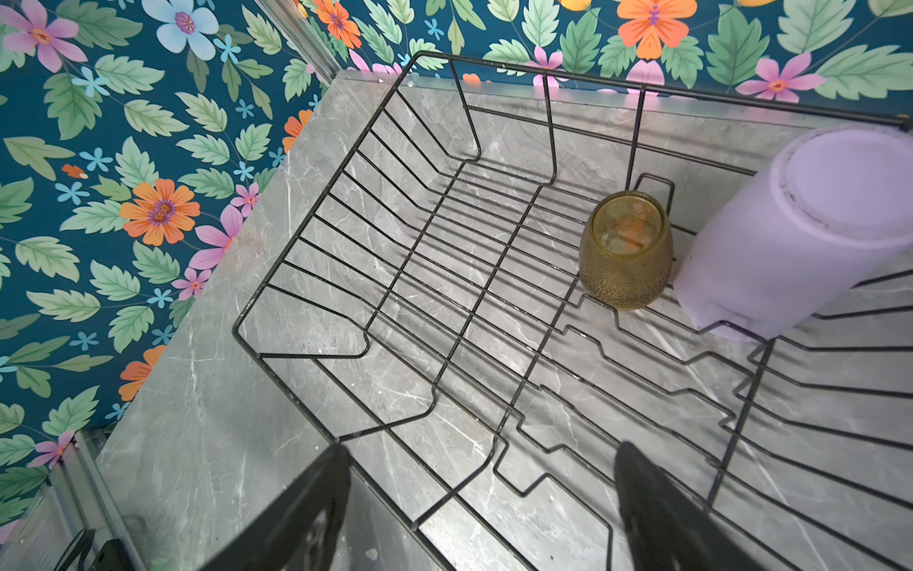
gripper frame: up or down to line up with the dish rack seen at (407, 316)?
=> It's down in the gripper's frame.
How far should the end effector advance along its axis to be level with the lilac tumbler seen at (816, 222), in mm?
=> The lilac tumbler seen at (816, 222): 71mm.
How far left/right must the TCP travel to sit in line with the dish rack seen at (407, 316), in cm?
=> Estimate: 8.0cm left.
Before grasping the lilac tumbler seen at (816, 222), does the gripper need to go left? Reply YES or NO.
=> NO
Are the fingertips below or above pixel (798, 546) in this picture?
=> In the picture, the fingertips are above pixel (798, 546).
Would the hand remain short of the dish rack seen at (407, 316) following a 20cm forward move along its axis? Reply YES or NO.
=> YES
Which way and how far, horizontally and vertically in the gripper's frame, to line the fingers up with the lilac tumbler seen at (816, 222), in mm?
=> You'd move 150mm right and 44mm up.
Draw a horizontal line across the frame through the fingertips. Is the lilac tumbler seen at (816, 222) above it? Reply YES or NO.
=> YES.
